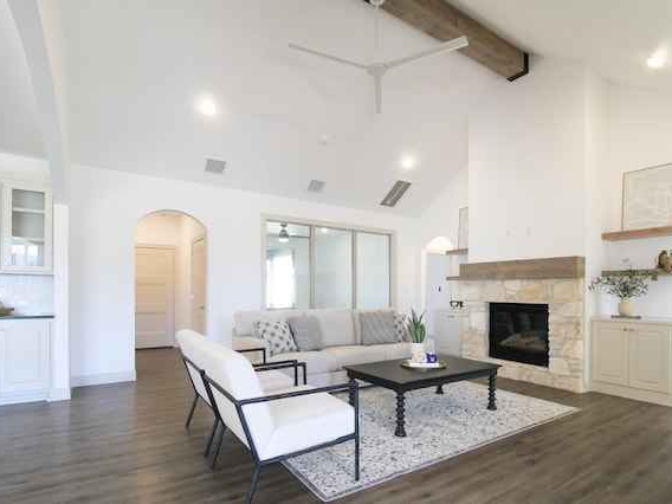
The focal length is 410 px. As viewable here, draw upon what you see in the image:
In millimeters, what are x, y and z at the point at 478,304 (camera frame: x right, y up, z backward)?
(2146, -791, -6115)

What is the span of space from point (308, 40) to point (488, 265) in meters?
3.85

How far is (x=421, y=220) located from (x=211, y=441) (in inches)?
256

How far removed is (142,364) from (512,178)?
637 centimetres

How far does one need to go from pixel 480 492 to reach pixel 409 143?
535 cm

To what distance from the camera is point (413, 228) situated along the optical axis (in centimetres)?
859

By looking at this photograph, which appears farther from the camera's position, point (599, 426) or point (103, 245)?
point (103, 245)

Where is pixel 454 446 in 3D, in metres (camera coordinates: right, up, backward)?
(0.93, -1.52, -3.19)

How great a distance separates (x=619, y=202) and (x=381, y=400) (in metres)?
4.00

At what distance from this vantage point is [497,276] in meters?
5.80

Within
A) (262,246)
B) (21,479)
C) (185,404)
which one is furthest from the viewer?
(262,246)

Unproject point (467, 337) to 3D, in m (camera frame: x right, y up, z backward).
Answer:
(2.03, -1.32, -6.25)

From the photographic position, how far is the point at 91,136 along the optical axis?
5.05 m

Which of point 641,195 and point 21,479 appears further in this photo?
point 641,195

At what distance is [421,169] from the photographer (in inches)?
291

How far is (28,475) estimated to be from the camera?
281 centimetres

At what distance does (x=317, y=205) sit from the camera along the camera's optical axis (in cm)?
731

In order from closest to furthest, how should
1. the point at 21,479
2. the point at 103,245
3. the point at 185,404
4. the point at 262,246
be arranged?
the point at 21,479 < the point at 185,404 < the point at 103,245 < the point at 262,246

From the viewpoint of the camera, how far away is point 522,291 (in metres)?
5.54

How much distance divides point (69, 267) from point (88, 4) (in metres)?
2.92

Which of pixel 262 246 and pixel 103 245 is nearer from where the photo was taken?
pixel 103 245

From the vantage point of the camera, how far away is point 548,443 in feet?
10.7

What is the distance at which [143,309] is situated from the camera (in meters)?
8.40
